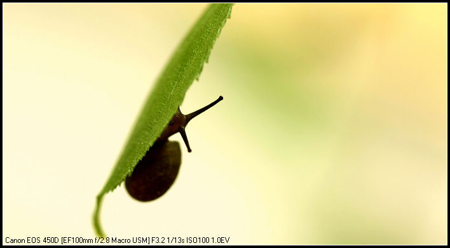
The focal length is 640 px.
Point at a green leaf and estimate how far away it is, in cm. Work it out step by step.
Pixel: (167, 96)
Edges: (95, 228), (228, 3)
Apparent size = sqrt((228 - 95)^2 + (228 - 3)^2) = 261 px
Actual size: about 4.5 cm
Depth = focal length * actual size / apparent size = 640 * 4.5 / 261 = 11.0 cm
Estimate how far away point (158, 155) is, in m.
0.159
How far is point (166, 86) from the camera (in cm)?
11.0
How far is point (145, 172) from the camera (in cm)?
15.7
